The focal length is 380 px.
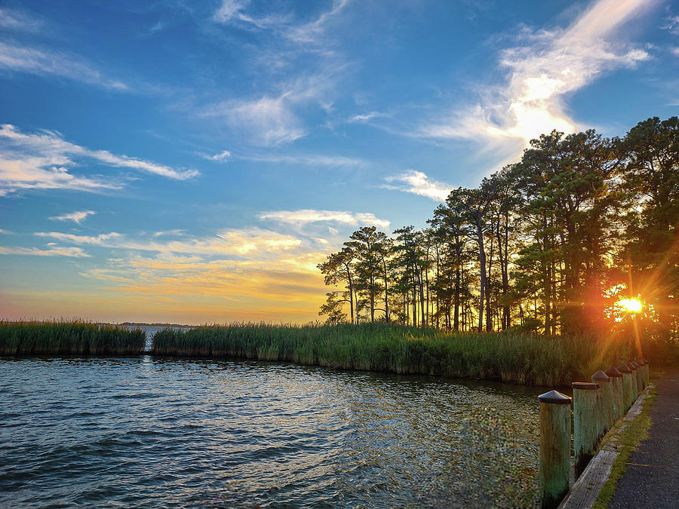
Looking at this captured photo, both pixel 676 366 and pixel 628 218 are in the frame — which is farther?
pixel 628 218

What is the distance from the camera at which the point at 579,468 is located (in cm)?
531

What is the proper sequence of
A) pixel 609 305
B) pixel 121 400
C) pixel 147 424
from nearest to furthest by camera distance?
1. pixel 147 424
2. pixel 121 400
3. pixel 609 305

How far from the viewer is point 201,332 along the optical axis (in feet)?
95.2

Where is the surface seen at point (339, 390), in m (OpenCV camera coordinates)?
(0.02, 5.54, 15.49)

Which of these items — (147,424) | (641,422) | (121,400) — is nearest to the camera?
(641,422)

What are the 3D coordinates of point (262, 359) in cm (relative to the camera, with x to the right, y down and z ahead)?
(-550, 753, 2723)

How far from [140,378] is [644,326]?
26842mm

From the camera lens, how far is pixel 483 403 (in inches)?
493

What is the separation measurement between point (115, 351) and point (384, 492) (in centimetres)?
2805

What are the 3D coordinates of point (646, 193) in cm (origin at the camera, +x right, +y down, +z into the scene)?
(2050, -408, 2536)

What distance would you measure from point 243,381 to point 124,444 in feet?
30.9

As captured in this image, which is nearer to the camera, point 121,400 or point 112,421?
point 112,421

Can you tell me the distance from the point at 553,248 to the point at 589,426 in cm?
2677

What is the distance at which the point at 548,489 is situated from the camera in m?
4.45

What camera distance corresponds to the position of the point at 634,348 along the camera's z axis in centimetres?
2016

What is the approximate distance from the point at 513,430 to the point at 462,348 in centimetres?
1006

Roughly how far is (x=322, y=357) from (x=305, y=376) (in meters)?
4.69

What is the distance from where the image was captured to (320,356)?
2441 centimetres

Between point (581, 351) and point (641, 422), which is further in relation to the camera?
point (581, 351)

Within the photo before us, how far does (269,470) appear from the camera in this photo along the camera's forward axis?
7.04 meters

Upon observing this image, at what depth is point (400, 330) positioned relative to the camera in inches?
1091

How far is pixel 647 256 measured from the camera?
2106 centimetres
